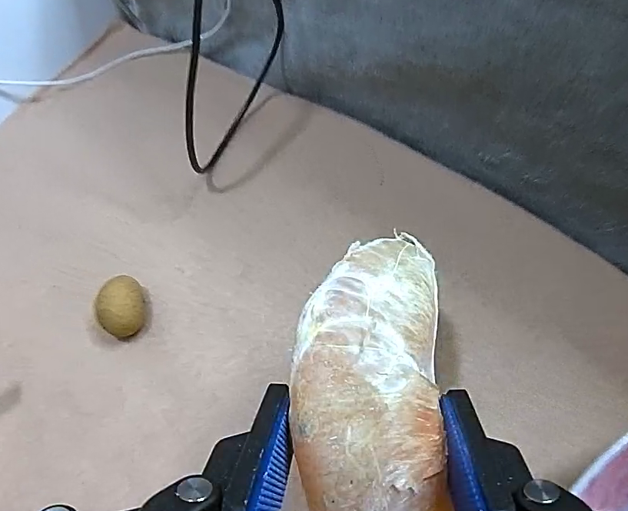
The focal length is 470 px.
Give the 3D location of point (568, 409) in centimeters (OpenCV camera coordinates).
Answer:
(9.5, 5.7, 15.3)

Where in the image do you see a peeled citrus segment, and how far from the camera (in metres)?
[374,410], 0.103 metres

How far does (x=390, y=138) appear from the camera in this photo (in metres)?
0.241

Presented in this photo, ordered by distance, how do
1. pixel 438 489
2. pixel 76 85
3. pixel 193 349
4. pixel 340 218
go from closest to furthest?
pixel 438 489
pixel 193 349
pixel 340 218
pixel 76 85

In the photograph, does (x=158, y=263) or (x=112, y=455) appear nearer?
(x=112, y=455)

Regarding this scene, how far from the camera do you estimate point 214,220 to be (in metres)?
0.233

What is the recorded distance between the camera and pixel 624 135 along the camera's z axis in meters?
0.133

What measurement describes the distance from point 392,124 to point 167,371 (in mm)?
160

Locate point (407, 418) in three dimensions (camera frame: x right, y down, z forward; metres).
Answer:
(0.021, 0.038, 0.104)

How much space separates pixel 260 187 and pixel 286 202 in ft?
0.060

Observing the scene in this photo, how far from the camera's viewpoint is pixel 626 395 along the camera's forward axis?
149 millimetres

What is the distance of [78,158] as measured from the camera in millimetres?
289

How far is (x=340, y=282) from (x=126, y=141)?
0.724 ft

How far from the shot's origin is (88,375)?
201 millimetres

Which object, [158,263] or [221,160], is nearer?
[158,263]

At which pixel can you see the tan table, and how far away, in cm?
(66, 255), 24.4 cm

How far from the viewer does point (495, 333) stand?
175 mm

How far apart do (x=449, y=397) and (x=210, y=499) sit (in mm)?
61

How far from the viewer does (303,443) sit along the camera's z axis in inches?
4.16
